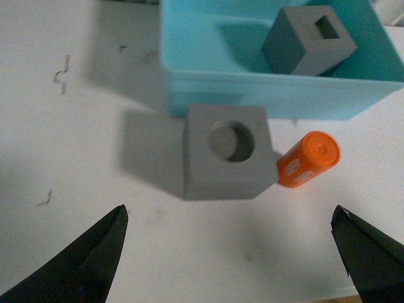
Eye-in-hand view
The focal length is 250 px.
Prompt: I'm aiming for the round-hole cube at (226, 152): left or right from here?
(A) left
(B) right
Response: B

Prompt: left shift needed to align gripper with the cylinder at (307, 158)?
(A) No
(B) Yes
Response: A

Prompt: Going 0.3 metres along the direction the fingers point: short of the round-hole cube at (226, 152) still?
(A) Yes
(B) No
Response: B

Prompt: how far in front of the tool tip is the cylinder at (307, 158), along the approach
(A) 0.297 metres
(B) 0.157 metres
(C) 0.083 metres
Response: B

